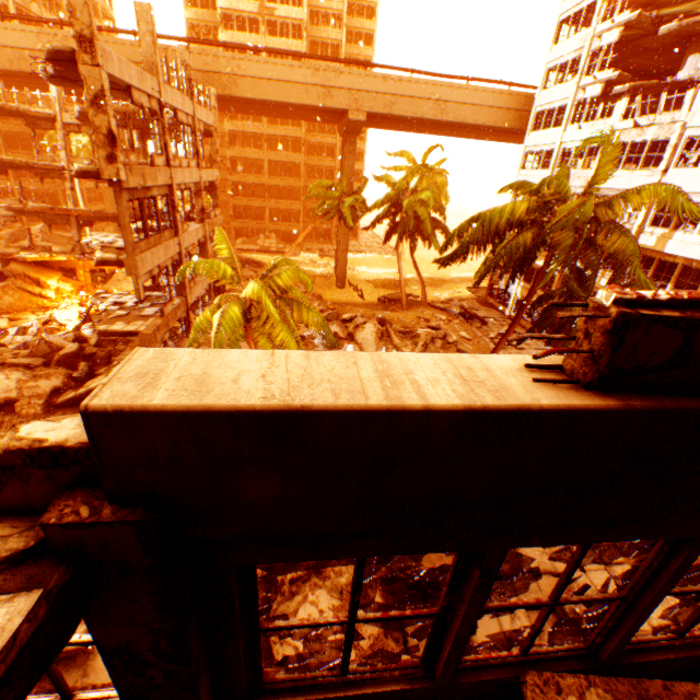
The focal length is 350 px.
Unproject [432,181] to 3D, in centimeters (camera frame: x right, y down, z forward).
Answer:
(959, -1963, 4066)

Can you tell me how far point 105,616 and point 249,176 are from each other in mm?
54503

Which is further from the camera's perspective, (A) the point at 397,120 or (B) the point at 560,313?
(A) the point at 397,120

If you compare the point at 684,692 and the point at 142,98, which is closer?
the point at 684,692

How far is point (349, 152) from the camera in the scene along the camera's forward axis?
36.2 meters

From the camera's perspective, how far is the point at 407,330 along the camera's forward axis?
23859 mm

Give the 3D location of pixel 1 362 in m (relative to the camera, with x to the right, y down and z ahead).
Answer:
(-15.26, 0.55, 15.34)

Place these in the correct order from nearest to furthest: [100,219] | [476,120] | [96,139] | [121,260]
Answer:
[96,139]
[121,260]
[100,219]
[476,120]

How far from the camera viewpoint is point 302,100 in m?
30.8

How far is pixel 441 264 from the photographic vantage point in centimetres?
1352

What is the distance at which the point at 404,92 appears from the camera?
102ft

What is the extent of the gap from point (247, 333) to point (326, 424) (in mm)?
12152

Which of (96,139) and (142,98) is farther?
(142,98)

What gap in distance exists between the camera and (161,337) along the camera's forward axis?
15172mm

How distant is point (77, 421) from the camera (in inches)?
56.7

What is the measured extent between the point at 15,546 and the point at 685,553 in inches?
138

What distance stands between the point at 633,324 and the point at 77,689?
400 centimetres

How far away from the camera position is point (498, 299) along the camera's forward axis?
125 feet

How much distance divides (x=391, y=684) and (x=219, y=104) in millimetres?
43710

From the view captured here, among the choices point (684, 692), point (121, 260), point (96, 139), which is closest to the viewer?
point (684, 692)

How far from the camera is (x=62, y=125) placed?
2370 cm

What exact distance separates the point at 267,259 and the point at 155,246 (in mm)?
28152

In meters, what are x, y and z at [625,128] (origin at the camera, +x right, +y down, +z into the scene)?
(17.13, -13.79, 21.80)
